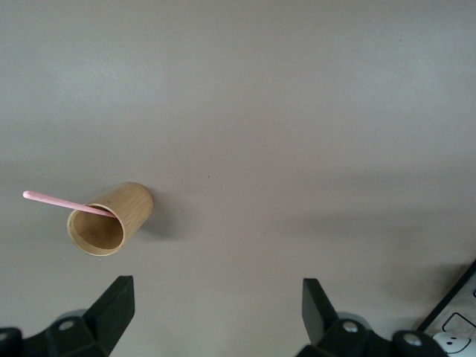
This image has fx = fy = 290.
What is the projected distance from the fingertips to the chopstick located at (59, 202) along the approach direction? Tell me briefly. Something like 18.4 cm.
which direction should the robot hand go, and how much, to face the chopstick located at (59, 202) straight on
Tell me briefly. 20.4 cm to the left and 1.1 cm up should do it.
